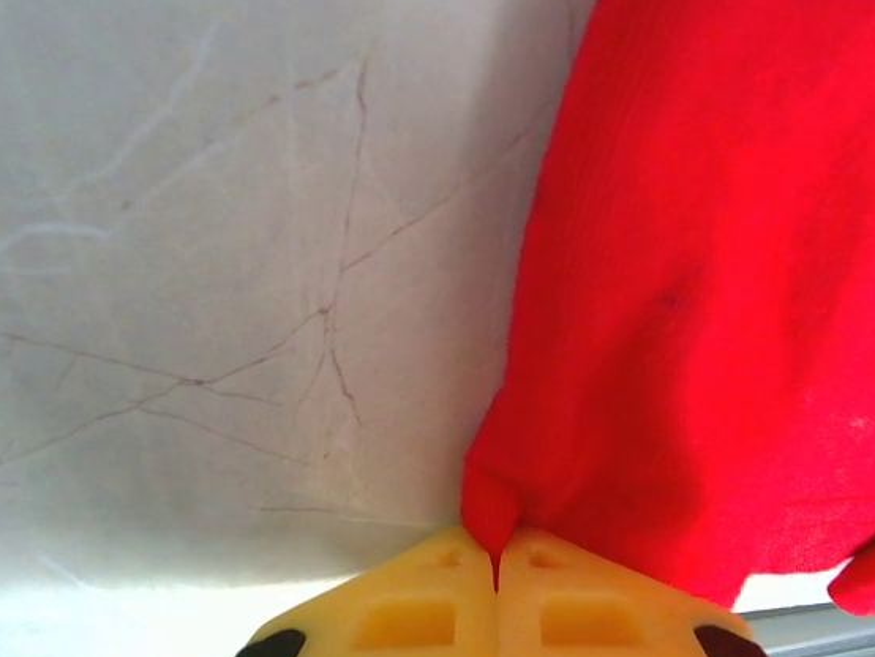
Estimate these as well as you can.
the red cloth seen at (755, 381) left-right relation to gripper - right
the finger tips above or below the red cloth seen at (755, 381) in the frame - below
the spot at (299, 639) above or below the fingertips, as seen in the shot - below
